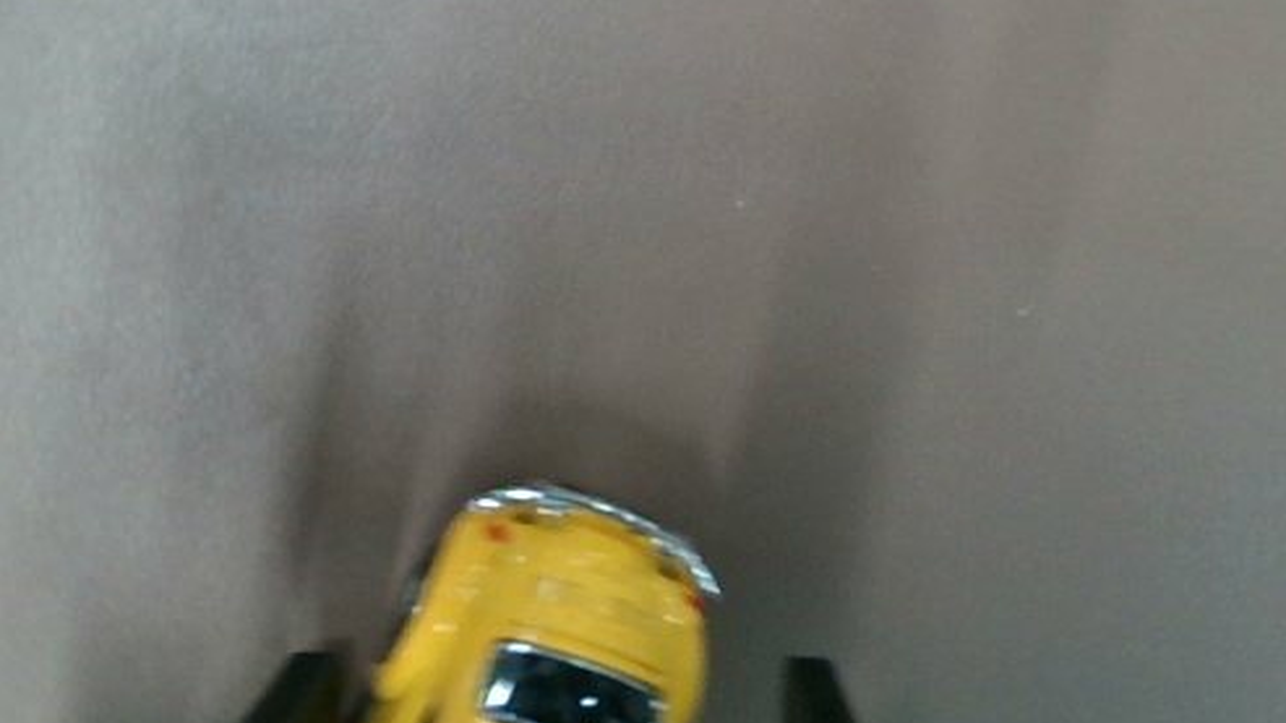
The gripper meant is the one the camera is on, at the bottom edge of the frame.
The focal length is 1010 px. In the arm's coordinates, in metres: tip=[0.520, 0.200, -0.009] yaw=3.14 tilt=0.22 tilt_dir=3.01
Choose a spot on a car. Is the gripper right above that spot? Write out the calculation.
Car: at (536, 685)
Going straight down, the gripper lands at: (565, 699)
Error right in the image ≈ -0.008 m
Error up in the image ≈ 0.019 m
Image right, in the arm's axes = (cos(yaw), sin(yaw)) = (cos(3.14), sin(3.14)) = (-1.000, 0.002)
Image up, in the arm's axes = (-sin(yaw), cos(yaw)) = (-0.002, -1.000)
Move = error right × image right + error up × image up = -0.008 × (-1.000, 0.002) + 0.019 × (-0.002, -1.000) = (0.008, -0.019) m
New position = tip + move = (0.520, 0.200) + (0.008, -0.019) = (0.528, 0.181) m
Length of the move = √(0.008² + (-0.019)²) = 0.021 m
Lined up (within 0.02 m)? 0.021 ≥ 0.02, so no
